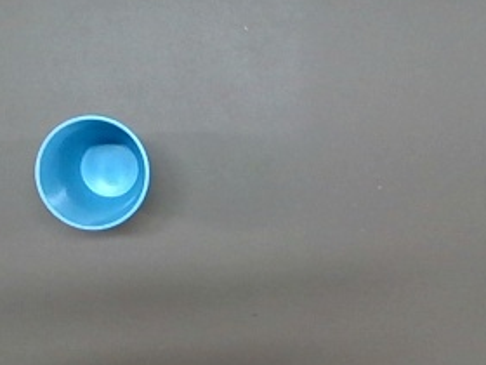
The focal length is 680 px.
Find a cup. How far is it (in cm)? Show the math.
Location: (92, 172)
Endpoints: (52, 132), (133, 213)
Size in pixels = sqrt((133 - 52)^2 + (213 - 132)^2) = 115 px
True size: about 8.7 cm
Distance from the camera = focal length * true size / size in pixels = 680 * 8.7 / 115 = 51.4 cm
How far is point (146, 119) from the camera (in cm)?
56.2
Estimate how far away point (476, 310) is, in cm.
60.1
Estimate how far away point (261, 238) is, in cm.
58.2
